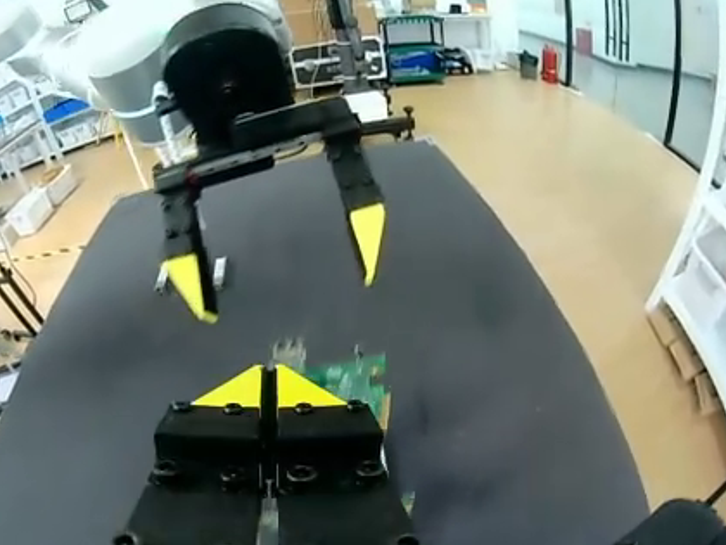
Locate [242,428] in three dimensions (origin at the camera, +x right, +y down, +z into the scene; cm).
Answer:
(-2.5, 3.6, 7.3)

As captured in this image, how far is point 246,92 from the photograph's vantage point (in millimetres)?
177

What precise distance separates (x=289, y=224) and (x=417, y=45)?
3.716 meters

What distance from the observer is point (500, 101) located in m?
2.956

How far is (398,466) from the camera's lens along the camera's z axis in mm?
271

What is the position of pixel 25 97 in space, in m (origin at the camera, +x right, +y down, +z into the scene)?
(-4.244, -2.226, 2.755)

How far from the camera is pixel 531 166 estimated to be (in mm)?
2078

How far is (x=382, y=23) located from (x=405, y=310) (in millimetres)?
3683

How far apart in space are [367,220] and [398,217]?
0.337 m

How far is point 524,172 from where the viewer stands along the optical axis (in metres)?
2.035

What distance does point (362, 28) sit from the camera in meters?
2.809

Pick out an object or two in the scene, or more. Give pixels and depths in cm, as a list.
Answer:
- cards [353, 374]: 18.6 cm

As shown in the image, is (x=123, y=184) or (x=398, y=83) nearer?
(x=123, y=184)

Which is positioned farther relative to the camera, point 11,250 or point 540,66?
point 540,66

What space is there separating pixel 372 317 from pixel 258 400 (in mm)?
305

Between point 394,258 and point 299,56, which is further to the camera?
point 299,56

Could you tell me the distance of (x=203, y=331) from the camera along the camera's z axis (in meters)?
0.381

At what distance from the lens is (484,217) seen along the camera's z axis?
0.500 m
